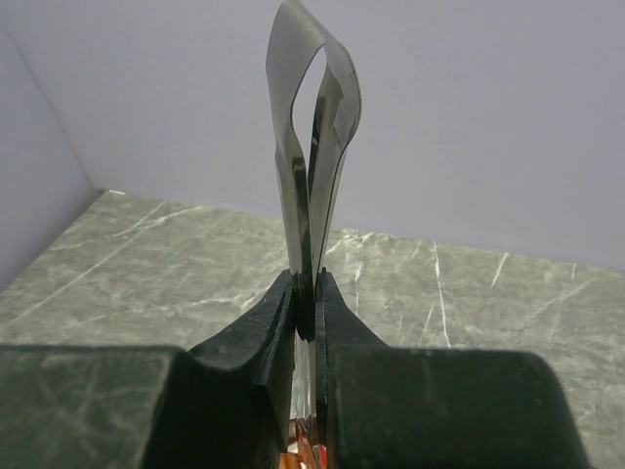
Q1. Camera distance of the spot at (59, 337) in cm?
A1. Roughly 44.4 centimetres

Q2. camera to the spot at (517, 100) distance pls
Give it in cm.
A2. Roughly 37.4 centimetres

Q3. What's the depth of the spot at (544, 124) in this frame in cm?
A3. Roughly 38.2 centimetres

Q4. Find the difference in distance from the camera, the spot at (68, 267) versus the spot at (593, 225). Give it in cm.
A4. Roughly 7.6 centimetres

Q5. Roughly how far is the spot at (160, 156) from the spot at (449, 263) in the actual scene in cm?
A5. Roughly 43.7 centimetres

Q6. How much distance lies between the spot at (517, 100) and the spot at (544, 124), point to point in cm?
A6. Roughly 4.0 centimetres

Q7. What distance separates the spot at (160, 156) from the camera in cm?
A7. Roughly 56.7 centimetres

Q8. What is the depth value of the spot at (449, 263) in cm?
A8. Roughly 49.3 centimetres

